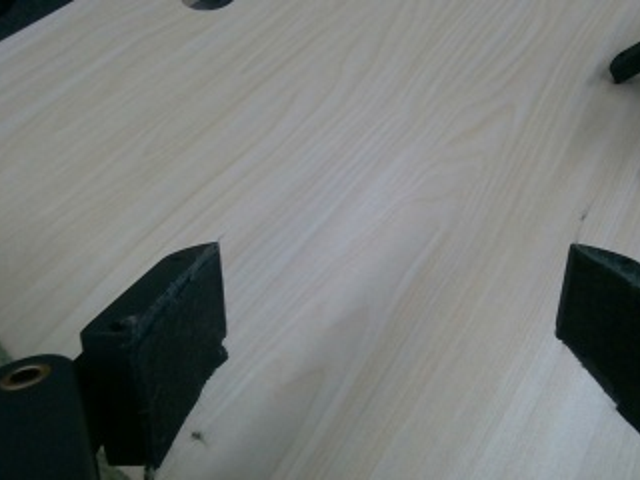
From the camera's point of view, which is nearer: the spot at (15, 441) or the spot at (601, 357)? the spot at (15, 441)
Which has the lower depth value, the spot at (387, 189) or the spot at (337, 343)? the spot at (337, 343)
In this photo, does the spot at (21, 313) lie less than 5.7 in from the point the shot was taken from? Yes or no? no
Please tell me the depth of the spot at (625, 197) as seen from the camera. 10.8 in
